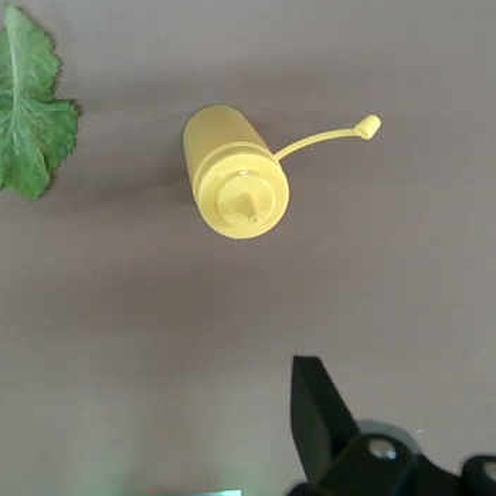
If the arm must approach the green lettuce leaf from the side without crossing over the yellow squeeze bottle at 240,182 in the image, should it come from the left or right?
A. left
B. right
A
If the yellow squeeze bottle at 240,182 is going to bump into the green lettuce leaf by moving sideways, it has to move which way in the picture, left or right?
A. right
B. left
B
